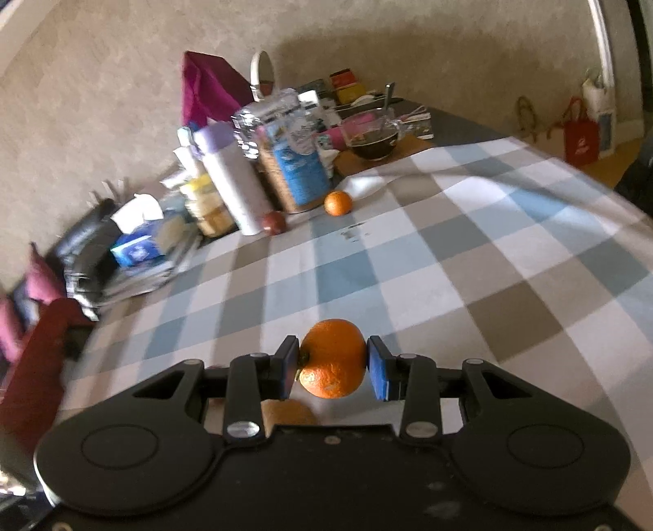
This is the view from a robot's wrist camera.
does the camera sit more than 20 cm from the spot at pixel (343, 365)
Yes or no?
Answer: No.
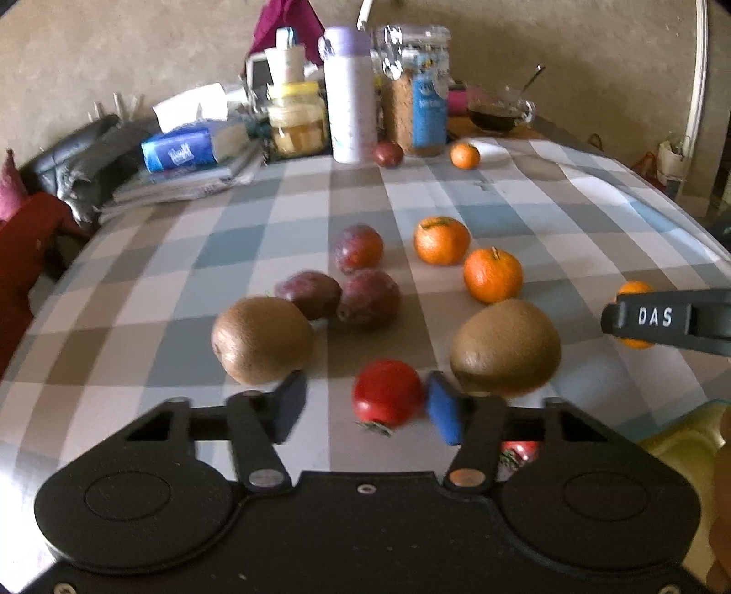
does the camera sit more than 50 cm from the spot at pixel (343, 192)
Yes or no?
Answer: No.
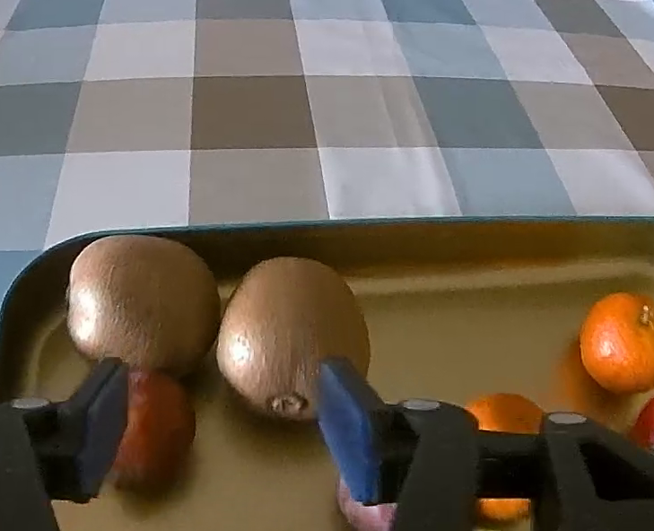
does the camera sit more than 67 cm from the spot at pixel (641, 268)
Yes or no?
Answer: No.
